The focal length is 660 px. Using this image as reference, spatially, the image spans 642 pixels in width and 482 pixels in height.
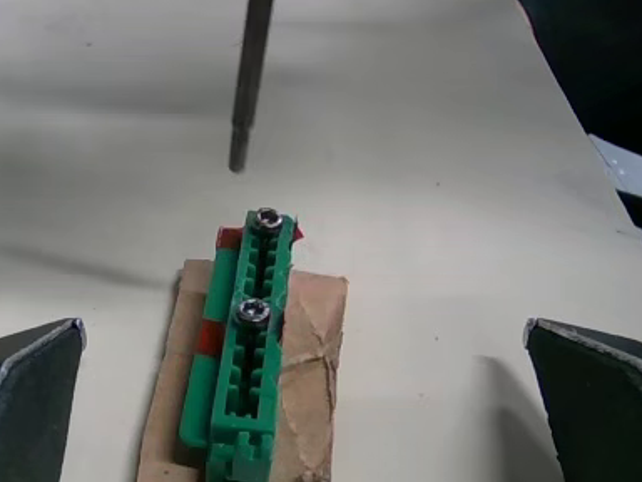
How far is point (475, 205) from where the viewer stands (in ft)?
0.492

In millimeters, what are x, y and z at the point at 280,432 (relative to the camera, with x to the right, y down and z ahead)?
(-6, 28, 95)

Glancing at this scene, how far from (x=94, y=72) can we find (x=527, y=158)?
11.4cm

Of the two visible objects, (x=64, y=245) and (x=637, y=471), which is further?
(x=64, y=245)

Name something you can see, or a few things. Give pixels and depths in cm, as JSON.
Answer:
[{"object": "small green block", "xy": [243, 337], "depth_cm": 9.5}]

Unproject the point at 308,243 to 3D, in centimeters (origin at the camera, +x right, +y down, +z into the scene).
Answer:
(-0.3, 0.1, 13.4)

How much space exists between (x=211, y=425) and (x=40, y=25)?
0.158 meters

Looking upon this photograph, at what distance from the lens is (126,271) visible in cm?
12.2

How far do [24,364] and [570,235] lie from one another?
113mm

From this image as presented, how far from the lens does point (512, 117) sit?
181mm

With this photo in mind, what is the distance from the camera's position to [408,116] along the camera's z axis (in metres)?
0.176

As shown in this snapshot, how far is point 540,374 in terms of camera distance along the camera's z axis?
0.101 m

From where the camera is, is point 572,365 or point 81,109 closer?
point 572,365

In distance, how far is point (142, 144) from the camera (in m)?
0.154

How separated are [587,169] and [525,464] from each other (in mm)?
88

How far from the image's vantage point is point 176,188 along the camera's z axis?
0.468ft

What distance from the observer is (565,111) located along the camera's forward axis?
0.612ft
